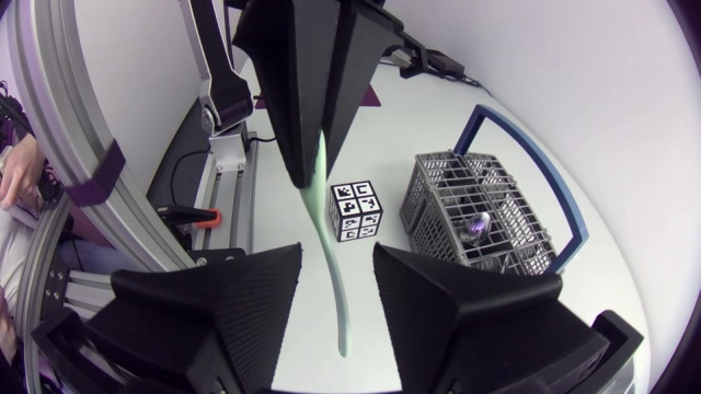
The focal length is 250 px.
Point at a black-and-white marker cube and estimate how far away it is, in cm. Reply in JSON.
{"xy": [356, 211], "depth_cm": 32.7}
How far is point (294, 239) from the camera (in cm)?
36.0
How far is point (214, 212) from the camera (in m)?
0.316
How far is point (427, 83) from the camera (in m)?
0.850
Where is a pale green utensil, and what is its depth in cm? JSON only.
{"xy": [312, 193], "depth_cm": 9.6}
